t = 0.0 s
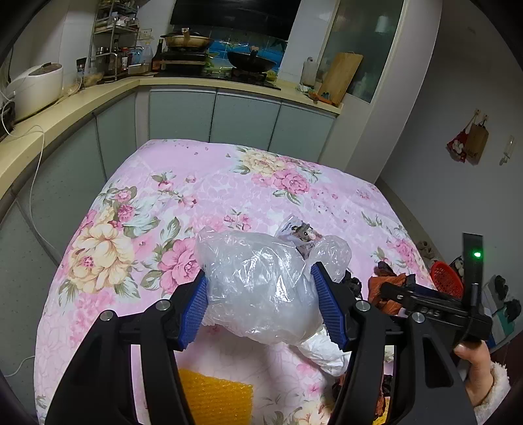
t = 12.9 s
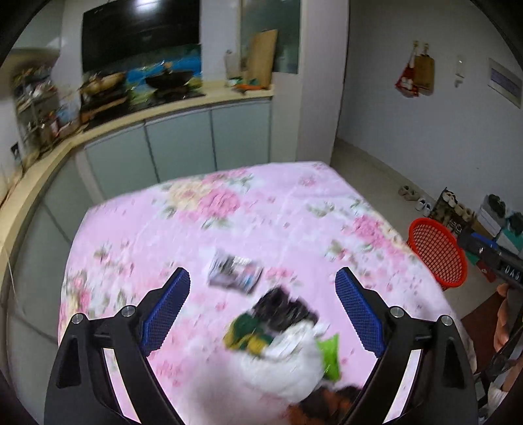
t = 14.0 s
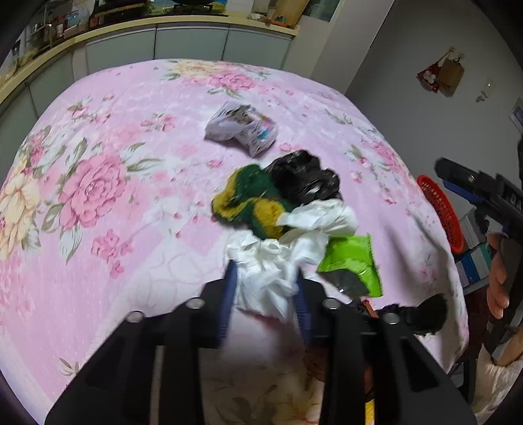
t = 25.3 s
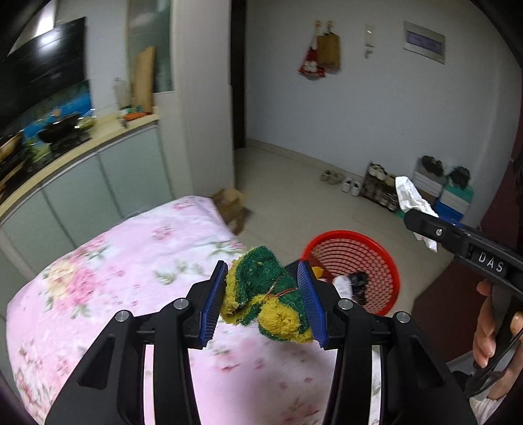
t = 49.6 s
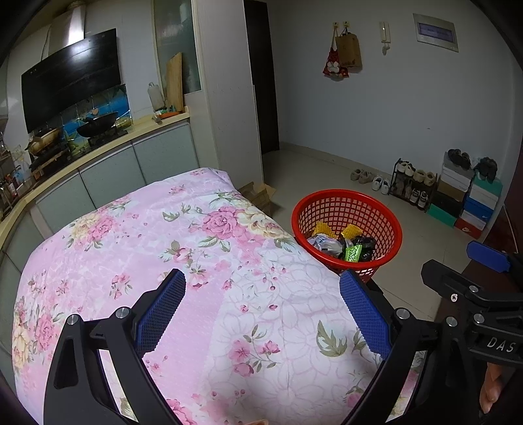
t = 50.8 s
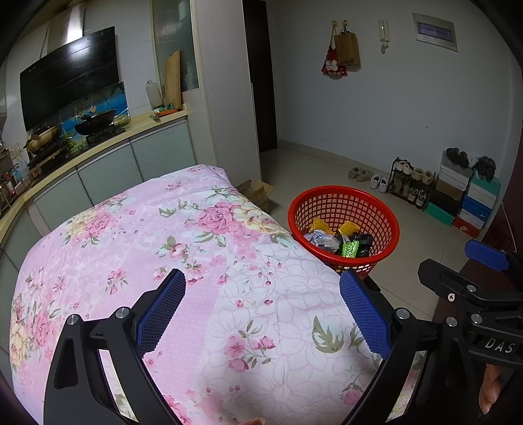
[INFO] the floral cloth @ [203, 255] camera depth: 27.3 cm
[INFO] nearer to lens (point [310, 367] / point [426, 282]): point [426, 282]
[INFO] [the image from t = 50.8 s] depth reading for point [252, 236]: 29.2 cm
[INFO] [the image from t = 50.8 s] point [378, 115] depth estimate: 145.0 cm
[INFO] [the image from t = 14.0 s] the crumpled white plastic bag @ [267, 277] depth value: 11.2 cm
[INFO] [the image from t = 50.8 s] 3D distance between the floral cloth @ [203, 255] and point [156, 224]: 13.5 cm
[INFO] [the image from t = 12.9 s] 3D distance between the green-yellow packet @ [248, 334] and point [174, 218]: 25.3 cm
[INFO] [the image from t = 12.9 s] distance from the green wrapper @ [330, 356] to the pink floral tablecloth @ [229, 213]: 29.3 cm
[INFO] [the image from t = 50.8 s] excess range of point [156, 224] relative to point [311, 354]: 18.0 cm
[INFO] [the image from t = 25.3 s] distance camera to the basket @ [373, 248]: 38.7 cm
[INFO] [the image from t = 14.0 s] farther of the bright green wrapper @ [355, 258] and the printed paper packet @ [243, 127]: the printed paper packet
